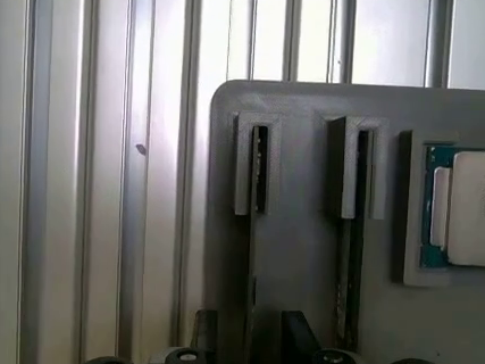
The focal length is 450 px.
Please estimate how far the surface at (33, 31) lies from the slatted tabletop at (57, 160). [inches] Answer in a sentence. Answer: distance from the surface at (33, 31) to the slatted tabletop at (57, 160) is roughly 2.1 in
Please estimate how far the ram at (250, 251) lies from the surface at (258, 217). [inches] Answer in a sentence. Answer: distance from the ram at (250, 251) to the surface at (258, 217) is roughly 0.5 in
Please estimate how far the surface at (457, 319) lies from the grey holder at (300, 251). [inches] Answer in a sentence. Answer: distance from the surface at (457, 319) to the grey holder at (300, 251) is roughly 2.7 in
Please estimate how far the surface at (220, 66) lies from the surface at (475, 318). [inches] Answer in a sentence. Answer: distance from the surface at (220, 66) to the surface at (475, 318) is roughly 5.6 in
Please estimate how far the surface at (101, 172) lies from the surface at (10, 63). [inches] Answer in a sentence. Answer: distance from the surface at (101, 172) to the surface at (10, 63) is roughly 2.2 in
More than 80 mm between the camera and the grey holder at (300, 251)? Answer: Yes
